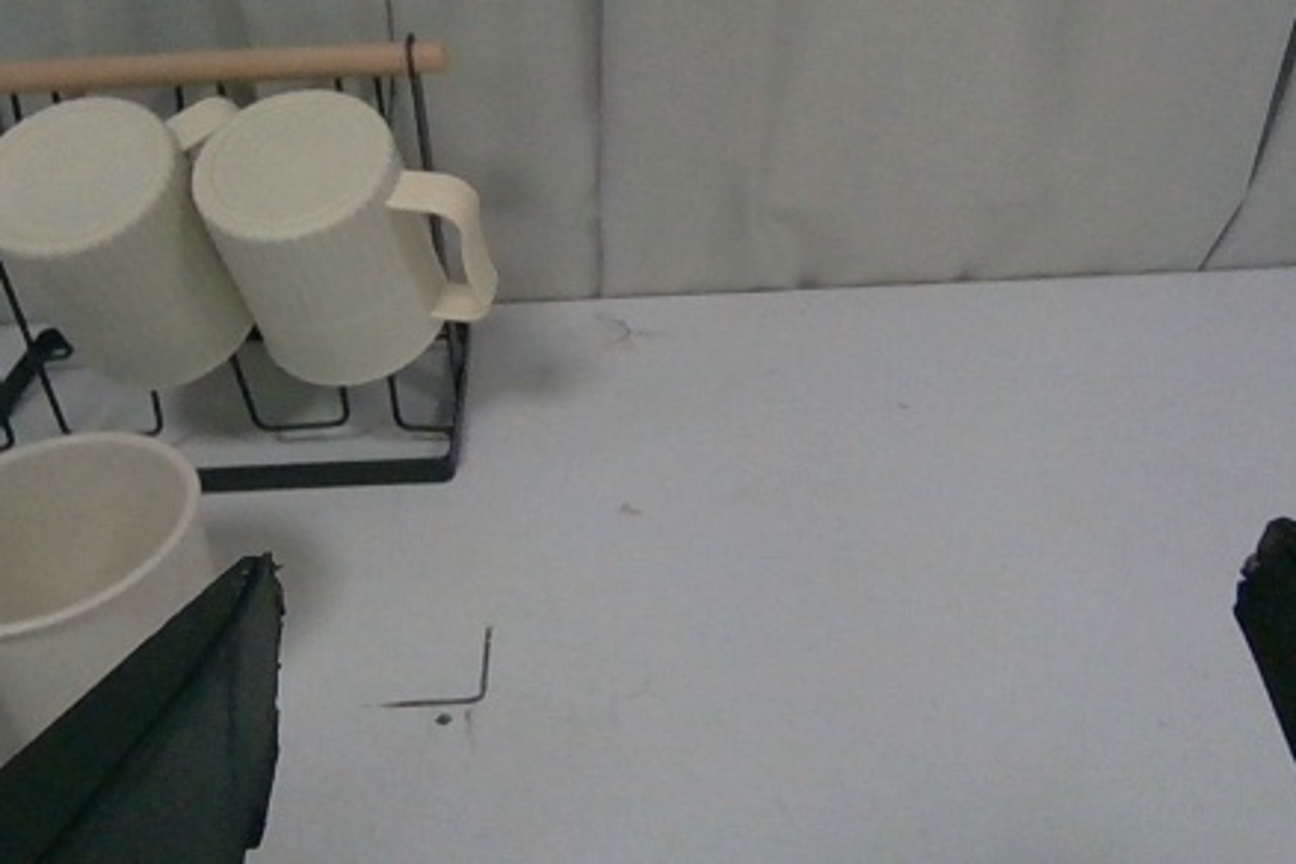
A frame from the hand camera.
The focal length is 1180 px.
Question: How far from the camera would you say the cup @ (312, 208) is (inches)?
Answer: The depth is 16.5 in.

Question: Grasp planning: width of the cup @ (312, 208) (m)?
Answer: 0.084 m or so.

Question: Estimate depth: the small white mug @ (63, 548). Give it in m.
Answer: Around 0.414 m.

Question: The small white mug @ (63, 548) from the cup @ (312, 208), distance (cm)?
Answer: Close to 14.9 cm.

